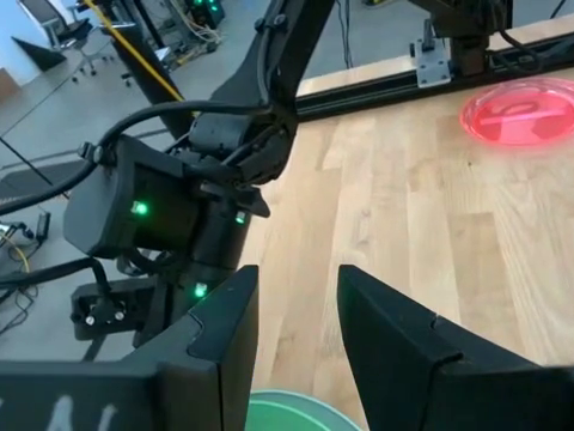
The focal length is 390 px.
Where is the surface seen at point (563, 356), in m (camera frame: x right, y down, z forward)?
(0.233, 0.119, 0.334)

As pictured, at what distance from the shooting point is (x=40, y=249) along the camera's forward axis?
249.5 cm

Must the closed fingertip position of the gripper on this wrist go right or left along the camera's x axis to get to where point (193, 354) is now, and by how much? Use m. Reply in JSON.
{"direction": "left", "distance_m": 0.019}

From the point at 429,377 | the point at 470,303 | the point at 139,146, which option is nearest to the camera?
the point at 429,377

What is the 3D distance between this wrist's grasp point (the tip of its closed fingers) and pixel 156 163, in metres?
0.17

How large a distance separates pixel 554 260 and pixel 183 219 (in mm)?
366

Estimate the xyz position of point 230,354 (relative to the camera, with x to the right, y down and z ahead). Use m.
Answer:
(-0.010, 0.024, 0.065)

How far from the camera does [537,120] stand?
1.783ft

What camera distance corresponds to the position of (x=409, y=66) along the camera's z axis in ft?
2.44

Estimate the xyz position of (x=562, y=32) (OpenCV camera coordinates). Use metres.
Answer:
(0.451, -0.299, 0.656)

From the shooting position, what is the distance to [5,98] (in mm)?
5609

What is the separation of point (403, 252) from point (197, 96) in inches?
130.27

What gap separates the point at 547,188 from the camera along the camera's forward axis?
0.46m

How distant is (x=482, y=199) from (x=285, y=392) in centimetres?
32.4

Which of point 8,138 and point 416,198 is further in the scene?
point 8,138

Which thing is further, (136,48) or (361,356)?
(136,48)

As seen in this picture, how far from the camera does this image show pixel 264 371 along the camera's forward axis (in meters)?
0.41

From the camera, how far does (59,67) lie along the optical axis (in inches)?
227.42

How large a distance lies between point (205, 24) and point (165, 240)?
5073 millimetres

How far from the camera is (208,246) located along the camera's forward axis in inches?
10.84

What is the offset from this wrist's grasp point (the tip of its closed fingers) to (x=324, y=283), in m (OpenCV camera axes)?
(0.040, 0.061, 0.359)

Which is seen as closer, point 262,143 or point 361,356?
point 361,356

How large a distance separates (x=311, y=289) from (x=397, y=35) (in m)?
3.05

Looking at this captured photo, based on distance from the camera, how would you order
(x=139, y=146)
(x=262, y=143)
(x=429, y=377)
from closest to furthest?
(x=429, y=377)
(x=139, y=146)
(x=262, y=143)

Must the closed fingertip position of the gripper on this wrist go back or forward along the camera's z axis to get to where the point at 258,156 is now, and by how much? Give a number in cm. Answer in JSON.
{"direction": "forward", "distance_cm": 16.7}

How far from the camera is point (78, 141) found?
141.71 inches

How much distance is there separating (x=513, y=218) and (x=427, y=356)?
450mm
